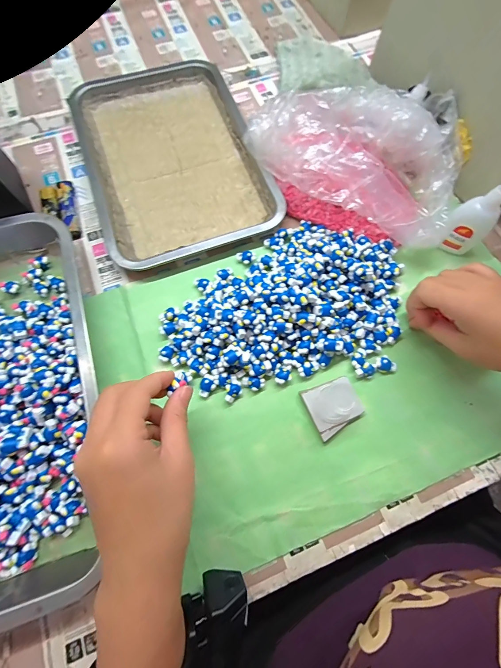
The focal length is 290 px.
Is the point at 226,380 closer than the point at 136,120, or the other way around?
the point at 226,380

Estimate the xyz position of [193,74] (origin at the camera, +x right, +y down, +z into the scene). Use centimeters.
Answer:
(-8.4, -38.2, 41.9)

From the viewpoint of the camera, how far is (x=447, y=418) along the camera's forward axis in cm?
28.3

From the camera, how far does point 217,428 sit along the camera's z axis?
0.904 feet

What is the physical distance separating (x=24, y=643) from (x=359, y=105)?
2.036ft

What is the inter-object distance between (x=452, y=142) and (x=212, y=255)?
0.952 feet

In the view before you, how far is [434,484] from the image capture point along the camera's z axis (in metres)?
0.263

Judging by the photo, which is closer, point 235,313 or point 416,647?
point 416,647

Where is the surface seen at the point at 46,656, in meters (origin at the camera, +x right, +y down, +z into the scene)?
(-0.161, 0.255, 0.225)

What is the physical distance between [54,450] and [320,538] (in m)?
0.248

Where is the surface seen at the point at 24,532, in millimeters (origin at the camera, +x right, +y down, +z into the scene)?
(-186, 164, 235)

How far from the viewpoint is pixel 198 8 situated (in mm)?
489

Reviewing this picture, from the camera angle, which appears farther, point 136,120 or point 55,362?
point 136,120

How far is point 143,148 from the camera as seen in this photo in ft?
1.261

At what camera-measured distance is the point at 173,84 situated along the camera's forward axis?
0.422 m

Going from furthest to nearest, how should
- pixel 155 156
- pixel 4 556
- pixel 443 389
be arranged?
pixel 155 156 → pixel 443 389 → pixel 4 556

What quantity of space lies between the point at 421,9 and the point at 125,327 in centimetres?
55.0

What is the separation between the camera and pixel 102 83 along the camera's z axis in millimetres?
404

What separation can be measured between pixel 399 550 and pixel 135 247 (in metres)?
0.429

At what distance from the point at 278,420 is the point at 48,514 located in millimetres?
212

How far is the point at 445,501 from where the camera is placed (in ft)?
0.848

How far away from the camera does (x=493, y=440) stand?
0.901 feet

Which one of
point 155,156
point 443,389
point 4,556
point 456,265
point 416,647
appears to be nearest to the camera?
point 416,647
